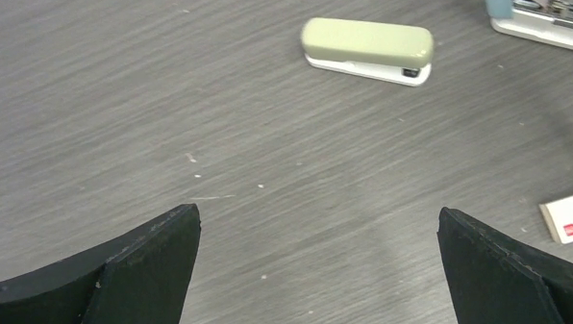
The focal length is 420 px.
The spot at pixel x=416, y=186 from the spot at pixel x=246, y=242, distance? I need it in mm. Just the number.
144

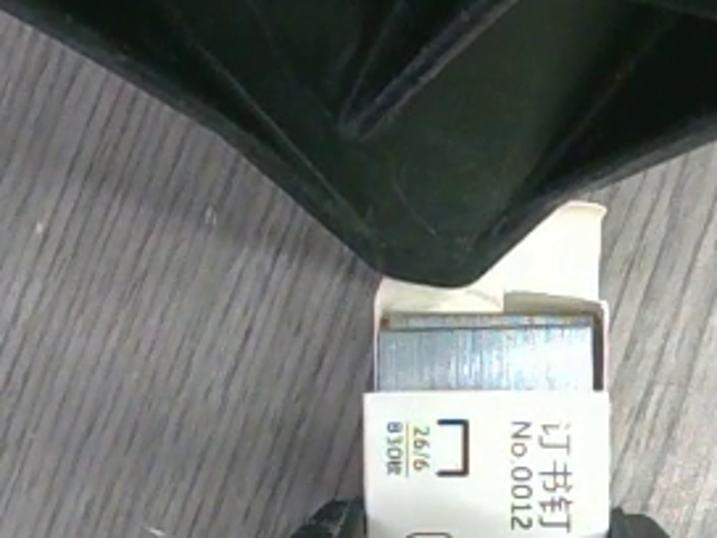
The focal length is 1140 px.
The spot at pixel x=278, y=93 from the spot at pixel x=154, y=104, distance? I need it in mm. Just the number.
64

